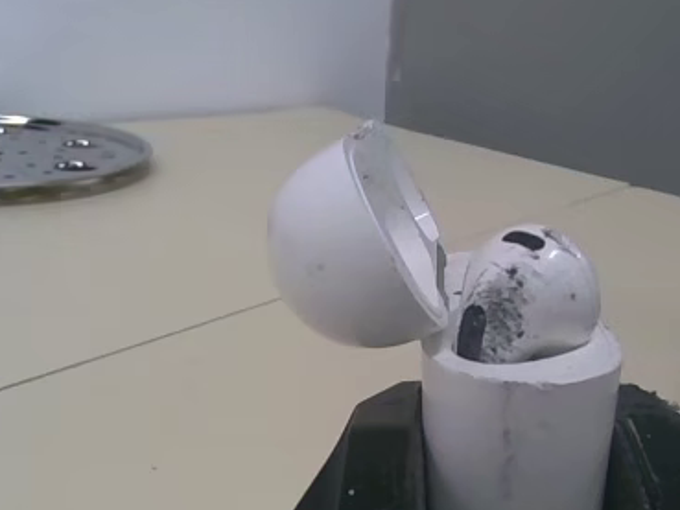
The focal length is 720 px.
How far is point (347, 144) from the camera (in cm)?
7.5
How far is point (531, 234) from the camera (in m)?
0.073
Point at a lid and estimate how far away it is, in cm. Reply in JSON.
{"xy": [356, 255], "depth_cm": 7.0}
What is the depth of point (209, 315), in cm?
31.7
